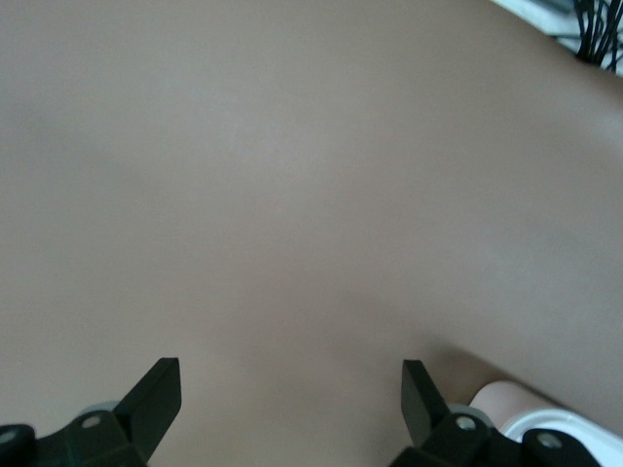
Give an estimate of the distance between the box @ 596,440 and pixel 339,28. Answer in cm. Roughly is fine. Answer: Roughly 62 cm in a straight line.
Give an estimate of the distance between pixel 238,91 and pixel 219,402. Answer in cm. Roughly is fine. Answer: Roughly 49 cm in a straight line.
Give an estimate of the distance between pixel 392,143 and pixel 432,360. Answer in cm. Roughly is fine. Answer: Roughly 34 cm in a straight line.
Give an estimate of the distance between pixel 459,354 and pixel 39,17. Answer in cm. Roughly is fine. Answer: Roughly 83 cm in a straight line.
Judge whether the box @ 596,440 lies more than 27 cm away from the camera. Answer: Yep
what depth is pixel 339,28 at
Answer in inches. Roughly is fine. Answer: Close to 22 in.
